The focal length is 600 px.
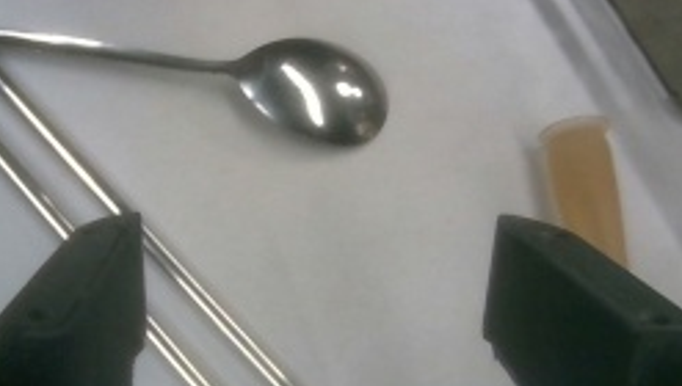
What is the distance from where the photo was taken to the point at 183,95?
0.202 meters

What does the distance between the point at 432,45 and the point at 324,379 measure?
0.121 m

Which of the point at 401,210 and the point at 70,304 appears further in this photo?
the point at 401,210

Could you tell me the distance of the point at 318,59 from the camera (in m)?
0.201

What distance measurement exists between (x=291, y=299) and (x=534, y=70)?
117mm

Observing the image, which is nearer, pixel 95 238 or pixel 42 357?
pixel 42 357

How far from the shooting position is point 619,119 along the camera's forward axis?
0.218 meters

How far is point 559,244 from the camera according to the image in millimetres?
92

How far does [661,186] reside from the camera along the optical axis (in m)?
0.210

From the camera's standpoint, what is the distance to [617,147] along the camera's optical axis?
8.41 inches

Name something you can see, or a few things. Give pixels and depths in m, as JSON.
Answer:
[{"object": "spoon", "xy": [285, 81], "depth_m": 0.197}]

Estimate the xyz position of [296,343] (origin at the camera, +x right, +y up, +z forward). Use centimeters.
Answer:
(-1.4, -4.5, 17.8)

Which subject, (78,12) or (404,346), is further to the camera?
(78,12)

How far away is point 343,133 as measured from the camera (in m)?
0.199

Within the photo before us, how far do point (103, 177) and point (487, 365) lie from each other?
0.133 metres

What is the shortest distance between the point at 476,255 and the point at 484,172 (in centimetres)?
2.9

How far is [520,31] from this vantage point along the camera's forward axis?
0.226 meters

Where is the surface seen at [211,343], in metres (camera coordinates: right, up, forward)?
(-0.039, -0.045, 0.175)
